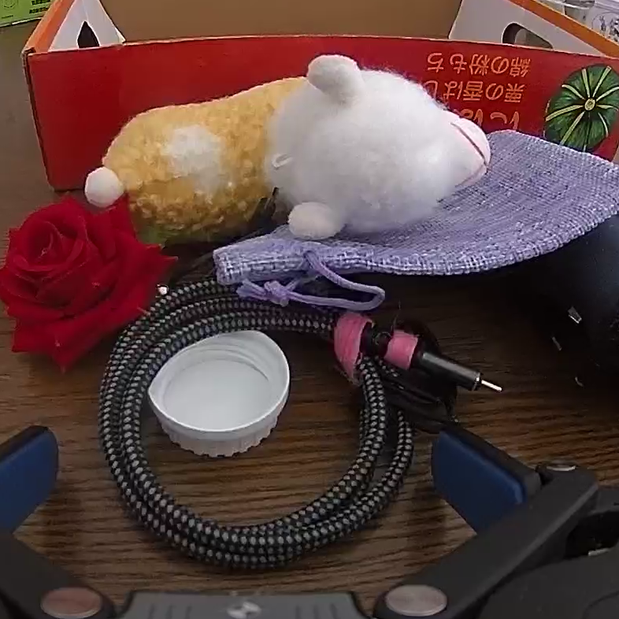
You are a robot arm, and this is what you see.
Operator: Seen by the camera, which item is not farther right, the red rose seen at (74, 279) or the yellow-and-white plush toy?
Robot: The red rose.
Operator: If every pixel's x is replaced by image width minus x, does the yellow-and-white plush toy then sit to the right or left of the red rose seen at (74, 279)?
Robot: Left.
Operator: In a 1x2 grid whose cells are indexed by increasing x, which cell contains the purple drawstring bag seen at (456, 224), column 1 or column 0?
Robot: Column 1.
